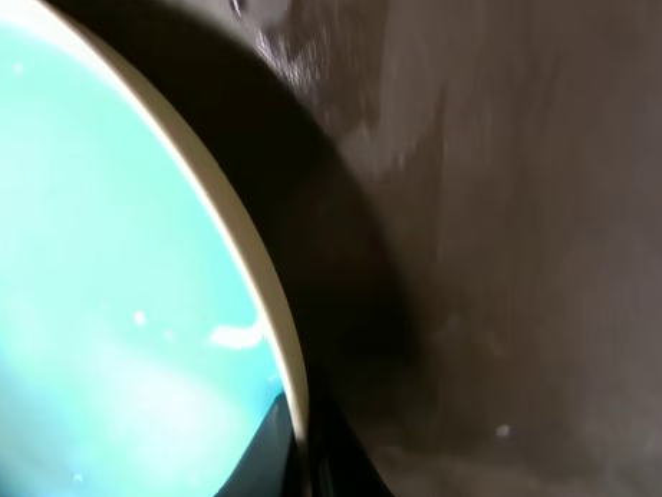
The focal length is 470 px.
From where this photo was taken, how far away is point (111,115)? I need it in metres. -> approx. 0.089 m
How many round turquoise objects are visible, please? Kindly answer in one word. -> One
Tell which is farther away: point (104,9) or the teal plate at pixel (39,275). -> the teal plate at pixel (39,275)
camera to point (239,78) distance pls
I need it in metres. -> approx. 0.084 m
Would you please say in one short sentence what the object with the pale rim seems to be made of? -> It seems to be made of glazed ceramic or smooth, glossy plastic.
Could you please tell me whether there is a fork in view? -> No, there isn't.
If I'm looking through this camera, how far away is the spot at pixel (569,203)? I need it in metres. -> approx. 0.073 m
